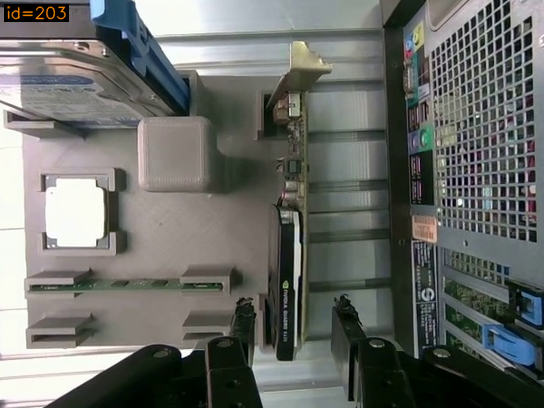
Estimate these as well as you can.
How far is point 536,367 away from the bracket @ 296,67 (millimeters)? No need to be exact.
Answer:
161 mm
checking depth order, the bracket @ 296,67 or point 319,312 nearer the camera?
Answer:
the bracket @ 296,67
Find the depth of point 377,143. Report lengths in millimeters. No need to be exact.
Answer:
284 mm
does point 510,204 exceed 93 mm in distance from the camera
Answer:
yep
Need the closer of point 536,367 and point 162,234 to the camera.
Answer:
point 536,367
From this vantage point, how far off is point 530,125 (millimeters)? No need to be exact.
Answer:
144 mm
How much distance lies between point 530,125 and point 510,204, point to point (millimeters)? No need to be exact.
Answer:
36 mm
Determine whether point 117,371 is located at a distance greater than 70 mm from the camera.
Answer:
yep
